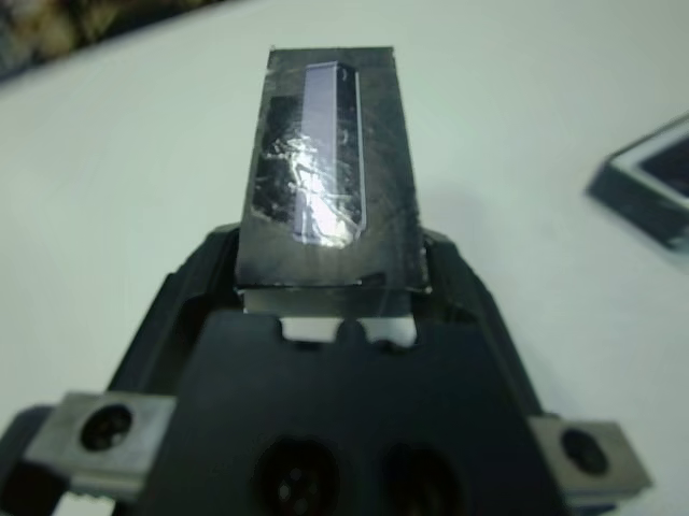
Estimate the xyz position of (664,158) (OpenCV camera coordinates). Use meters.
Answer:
(0.157, -0.047, 0.142)

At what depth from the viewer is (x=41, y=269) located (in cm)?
21.1

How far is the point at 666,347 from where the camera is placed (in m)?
0.119

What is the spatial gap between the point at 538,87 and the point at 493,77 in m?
0.035

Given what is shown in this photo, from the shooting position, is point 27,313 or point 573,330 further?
point 27,313

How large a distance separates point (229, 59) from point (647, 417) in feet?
1.475

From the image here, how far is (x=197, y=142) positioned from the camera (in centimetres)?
27.0

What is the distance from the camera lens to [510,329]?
5.30 inches

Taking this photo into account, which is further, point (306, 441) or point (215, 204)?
point (215, 204)

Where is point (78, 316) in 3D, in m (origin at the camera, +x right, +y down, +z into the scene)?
(-0.142, 0.033, 0.182)

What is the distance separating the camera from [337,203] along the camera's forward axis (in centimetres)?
9.2

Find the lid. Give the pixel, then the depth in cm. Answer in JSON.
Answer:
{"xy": [323, 183], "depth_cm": 9.6}

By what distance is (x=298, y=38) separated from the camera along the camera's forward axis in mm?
372

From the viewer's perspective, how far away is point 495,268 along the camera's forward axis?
6.03 inches

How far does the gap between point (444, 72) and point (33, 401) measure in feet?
1.170

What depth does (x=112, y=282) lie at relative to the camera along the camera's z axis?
0.193 m

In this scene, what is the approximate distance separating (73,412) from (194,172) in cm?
22.5

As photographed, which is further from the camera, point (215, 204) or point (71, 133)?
point (71, 133)
